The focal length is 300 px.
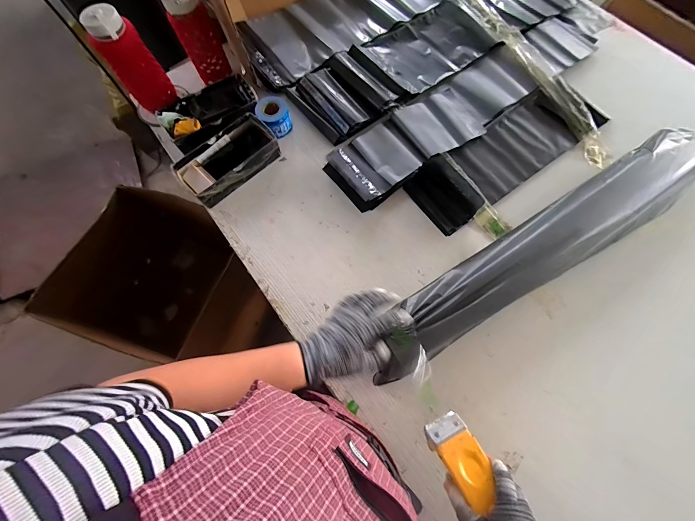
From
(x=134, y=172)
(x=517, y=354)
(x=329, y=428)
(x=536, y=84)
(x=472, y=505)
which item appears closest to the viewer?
(x=329, y=428)

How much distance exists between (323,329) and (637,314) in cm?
63.9

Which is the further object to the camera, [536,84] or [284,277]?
[536,84]

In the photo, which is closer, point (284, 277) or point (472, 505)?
point (472, 505)

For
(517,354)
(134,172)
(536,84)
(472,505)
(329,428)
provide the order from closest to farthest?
(329,428), (472,505), (517,354), (536,84), (134,172)

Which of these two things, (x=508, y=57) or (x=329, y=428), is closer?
(x=329, y=428)

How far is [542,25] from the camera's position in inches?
32.13

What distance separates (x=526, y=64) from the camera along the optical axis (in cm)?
77.1

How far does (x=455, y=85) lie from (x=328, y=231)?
504mm

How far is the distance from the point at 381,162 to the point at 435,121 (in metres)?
0.177

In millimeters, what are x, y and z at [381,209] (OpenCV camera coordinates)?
(78, -114, 671)

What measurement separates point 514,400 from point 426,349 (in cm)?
20.8

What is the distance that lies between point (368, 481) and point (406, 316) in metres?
0.231

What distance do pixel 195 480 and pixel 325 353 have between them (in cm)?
22.8

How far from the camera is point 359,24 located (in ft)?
2.818

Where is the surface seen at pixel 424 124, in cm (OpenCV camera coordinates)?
(18.6, -33.0, 72.1)

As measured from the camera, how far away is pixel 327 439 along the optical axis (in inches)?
10.58

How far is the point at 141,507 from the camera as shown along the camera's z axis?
0.164 meters

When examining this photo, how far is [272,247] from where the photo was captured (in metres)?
0.648

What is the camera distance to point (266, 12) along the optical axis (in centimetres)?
86.9

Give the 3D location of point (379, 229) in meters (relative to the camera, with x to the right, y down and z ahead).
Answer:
(0.071, -0.068, 0.659)

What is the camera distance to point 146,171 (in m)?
1.733

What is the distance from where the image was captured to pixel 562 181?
676 mm
